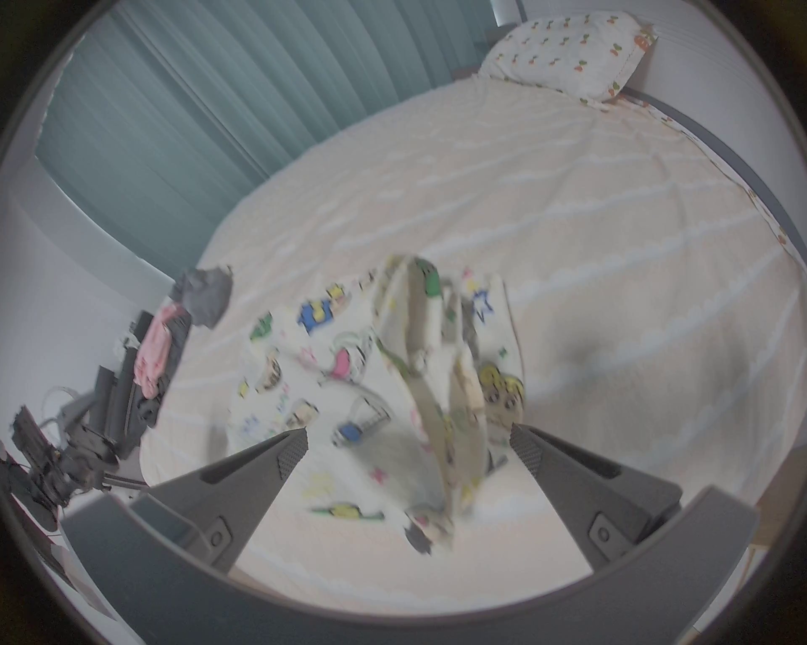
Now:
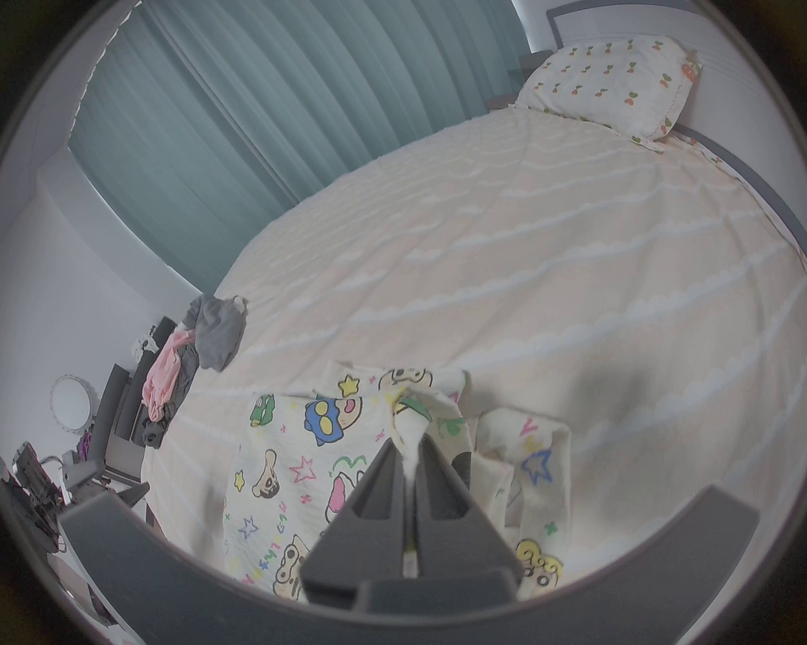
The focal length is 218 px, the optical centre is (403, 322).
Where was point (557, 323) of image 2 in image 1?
[491, 222]
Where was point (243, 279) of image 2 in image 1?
[225, 250]
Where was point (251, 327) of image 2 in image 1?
[239, 284]
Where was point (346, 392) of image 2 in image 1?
[334, 295]
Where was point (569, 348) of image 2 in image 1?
[500, 235]
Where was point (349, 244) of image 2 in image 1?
[326, 199]
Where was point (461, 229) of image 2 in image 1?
[420, 174]
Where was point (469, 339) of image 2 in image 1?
[426, 241]
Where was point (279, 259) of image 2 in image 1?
[258, 226]
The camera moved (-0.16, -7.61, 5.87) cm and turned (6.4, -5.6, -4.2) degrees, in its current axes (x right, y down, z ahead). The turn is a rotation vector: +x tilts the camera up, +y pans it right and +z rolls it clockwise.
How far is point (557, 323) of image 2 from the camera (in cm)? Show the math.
In image 1: (491, 222)
Lens distortion: too large to triangulate
Estimated depth ≈ 15.1 cm
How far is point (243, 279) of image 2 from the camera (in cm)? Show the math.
In image 1: (225, 250)
Lens distortion: too large to triangulate
Estimated depth ≈ 68.6 cm
